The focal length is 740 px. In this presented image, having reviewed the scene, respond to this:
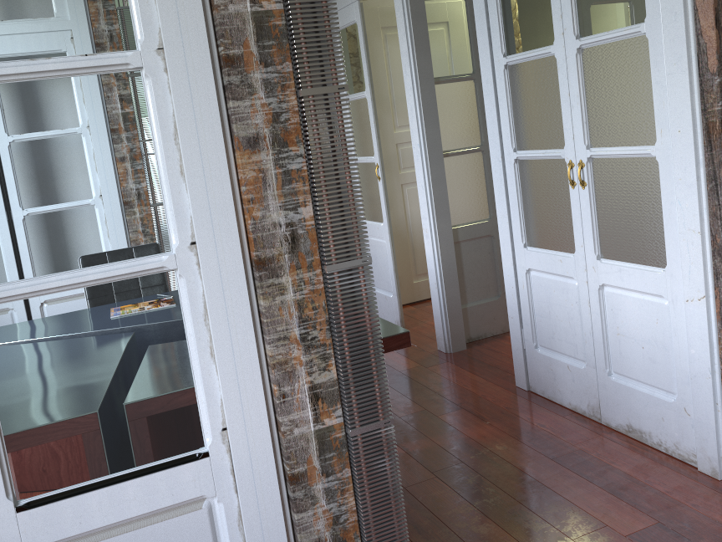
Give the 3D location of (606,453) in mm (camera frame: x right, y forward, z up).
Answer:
(964, 2969, -715)

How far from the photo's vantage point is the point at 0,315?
1489 mm

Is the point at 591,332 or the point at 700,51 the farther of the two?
the point at 591,332

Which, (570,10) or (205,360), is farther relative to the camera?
(570,10)

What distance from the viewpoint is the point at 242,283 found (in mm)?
1648

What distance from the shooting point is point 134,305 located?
159 centimetres

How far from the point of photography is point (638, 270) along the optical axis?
282 centimetres

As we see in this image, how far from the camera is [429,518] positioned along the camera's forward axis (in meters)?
2.68

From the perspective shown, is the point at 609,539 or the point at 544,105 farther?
the point at 544,105

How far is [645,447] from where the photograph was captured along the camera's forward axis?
2.98 metres

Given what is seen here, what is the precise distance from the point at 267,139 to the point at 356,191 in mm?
234

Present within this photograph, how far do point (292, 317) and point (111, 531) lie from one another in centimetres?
60

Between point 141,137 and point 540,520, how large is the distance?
6.11 feet

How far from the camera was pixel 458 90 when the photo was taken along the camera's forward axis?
14.3ft

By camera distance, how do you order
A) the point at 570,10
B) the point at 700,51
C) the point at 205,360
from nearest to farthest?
the point at 205,360
the point at 700,51
the point at 570,10

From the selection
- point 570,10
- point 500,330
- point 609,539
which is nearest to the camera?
point 609,539

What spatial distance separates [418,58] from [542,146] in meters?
1.20

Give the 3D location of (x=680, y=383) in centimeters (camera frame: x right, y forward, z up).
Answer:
(117, 275, -41)

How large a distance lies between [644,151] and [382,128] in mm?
2966

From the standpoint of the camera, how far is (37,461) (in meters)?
1.55

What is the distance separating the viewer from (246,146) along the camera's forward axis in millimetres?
1599

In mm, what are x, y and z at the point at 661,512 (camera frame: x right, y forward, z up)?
(999, 2524, -799)

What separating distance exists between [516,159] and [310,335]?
2004 millimetres
